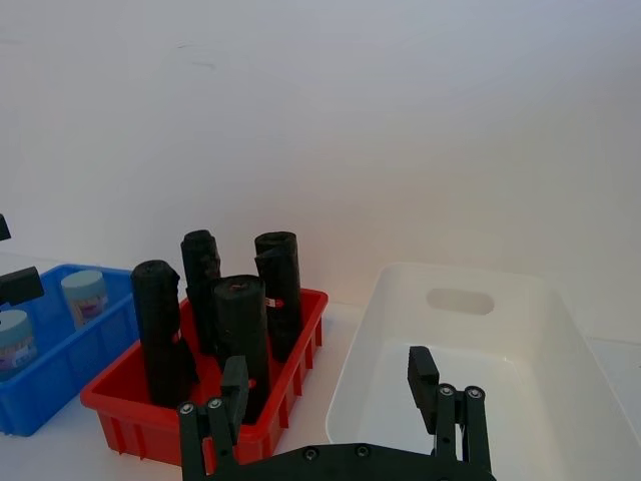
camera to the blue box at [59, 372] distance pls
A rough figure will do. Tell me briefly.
Close to 41 cm.

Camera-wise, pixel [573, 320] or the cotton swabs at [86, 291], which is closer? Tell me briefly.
Pixel [573, 320] is closer.

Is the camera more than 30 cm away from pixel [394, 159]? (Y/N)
Y.

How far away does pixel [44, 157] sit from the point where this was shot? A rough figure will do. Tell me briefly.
Its depth is about 68 cm.

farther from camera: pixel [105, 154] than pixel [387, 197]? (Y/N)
Y.

